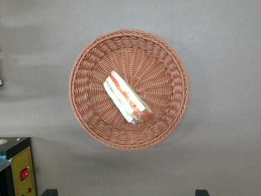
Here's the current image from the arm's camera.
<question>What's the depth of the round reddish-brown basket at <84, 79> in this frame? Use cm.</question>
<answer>Approximately 60.7 cm.</answer>
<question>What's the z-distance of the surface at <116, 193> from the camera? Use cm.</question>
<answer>Somewhere near 66.5 cm.</answer>
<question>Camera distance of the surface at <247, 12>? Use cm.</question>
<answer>Around 58.3 cm.</answer>
